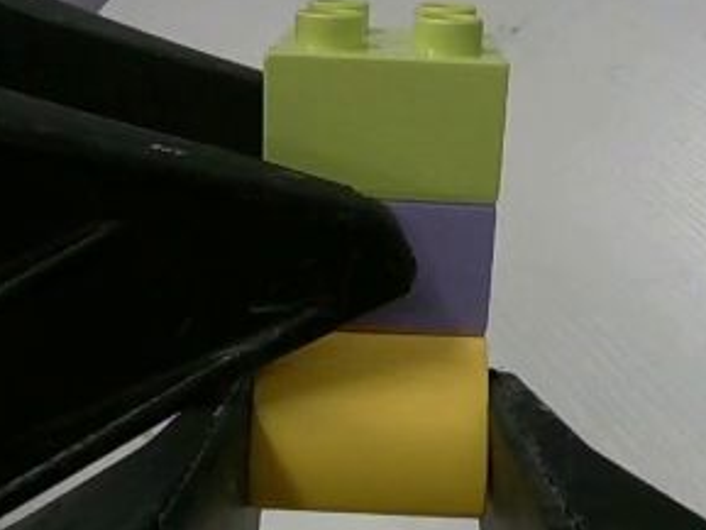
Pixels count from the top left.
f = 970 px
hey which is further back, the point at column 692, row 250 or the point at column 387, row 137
the point at column 692, row 250

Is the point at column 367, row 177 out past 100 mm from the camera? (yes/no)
yes

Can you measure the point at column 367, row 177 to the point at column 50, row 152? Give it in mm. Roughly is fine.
about 41 mm

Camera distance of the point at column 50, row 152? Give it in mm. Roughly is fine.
about 111 mm

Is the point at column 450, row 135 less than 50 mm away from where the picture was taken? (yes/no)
no

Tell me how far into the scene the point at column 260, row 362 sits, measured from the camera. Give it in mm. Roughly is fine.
about 124 mm

